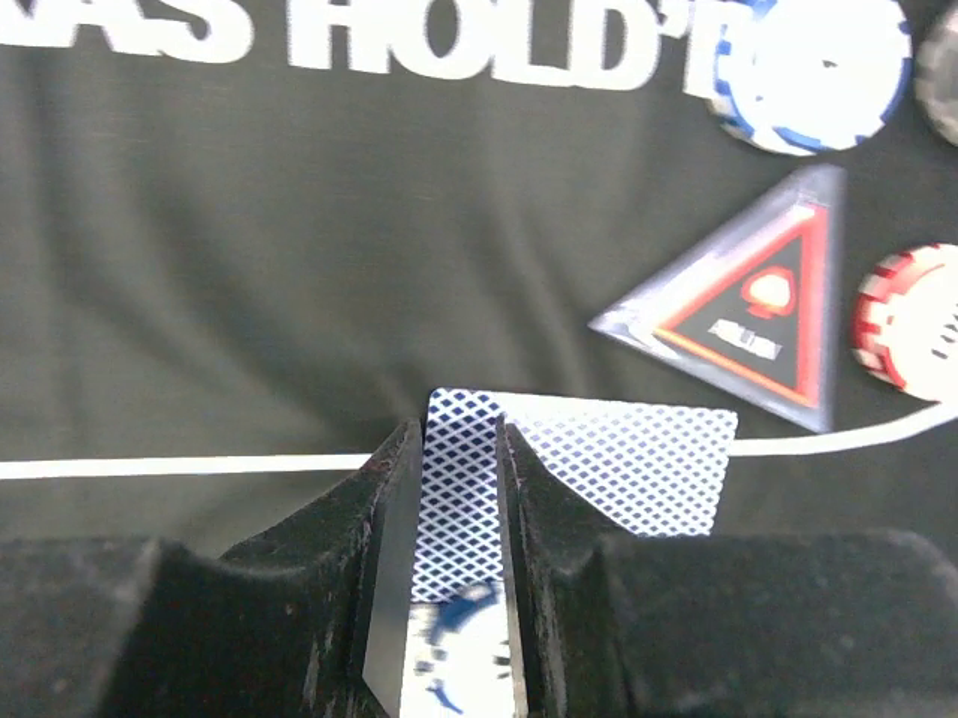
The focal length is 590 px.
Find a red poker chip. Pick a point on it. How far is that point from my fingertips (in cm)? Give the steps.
Where the fingertips would meet: at (459, 439), depth ≈ 14.9 cm
Red poker chip: at (906, 313), depth ≈ 16.2 cm
Ahead = object depth - fingertip depth = 16.2 - 14.9 = 1.3 cm
Right of the fingertips ≈ 12.4 cm
Down from the fingertips ≈ -3.3 cm
Total distance = √(ahead² + right² + down²) = √(1.3² + 12.4² + (-3.3)²) = 12.9 cm
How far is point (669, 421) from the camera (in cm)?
16.3
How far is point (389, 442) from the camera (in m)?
0.135
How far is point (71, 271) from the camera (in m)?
0.132
